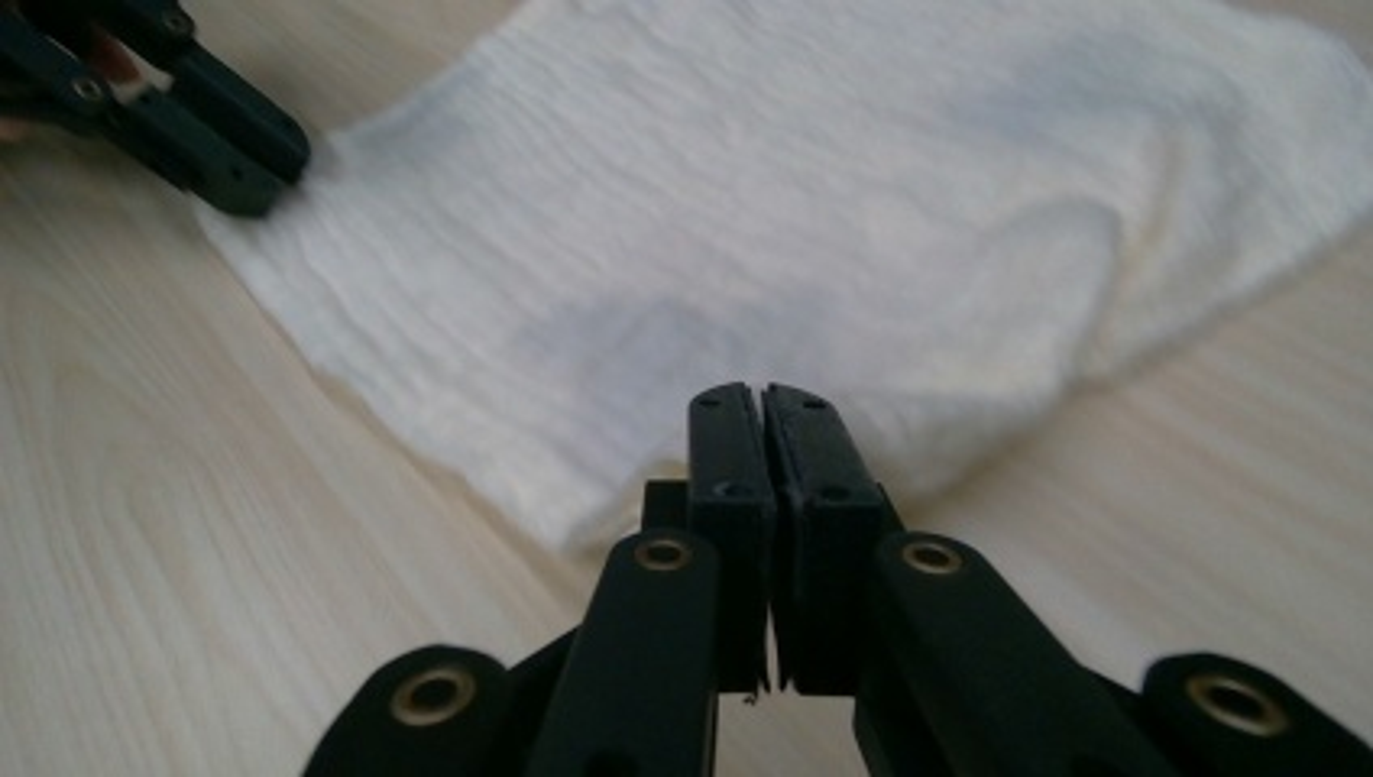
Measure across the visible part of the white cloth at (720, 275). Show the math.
Actual span ≈ 29.5 cm
Opposite edges: (238, 275), (1287, 275)
Apparent span = 1287 − 238 = 1049 px
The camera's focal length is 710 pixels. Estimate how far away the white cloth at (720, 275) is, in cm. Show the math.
Distance from the camera = focal length × actual span ÷ apparent span = 710 × 29.5 ÷ 1049 = 20.0 cm
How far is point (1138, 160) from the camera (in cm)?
20.7
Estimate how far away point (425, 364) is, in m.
0.19
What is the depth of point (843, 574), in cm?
7.4
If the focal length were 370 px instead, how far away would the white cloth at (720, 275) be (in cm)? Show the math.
Distance from the camera = focal length × actual span ÷ apparent span = 370 × 29.5 ÷ 1049 = 10.4 cm
